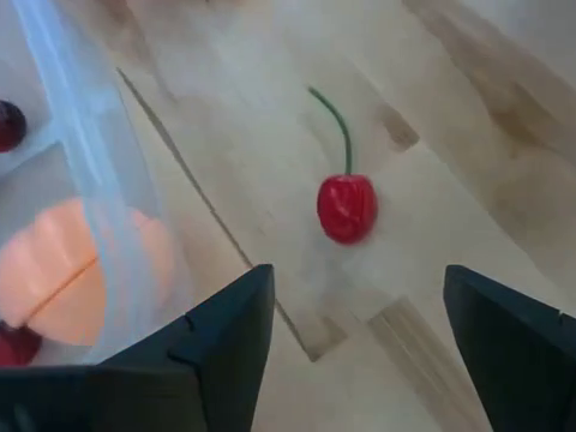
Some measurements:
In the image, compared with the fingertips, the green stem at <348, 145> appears higher.
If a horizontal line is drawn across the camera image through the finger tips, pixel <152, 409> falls below it.
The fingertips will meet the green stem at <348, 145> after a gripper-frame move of 0.4 cm left, 2.6 cm up and 6.6 cm forward.
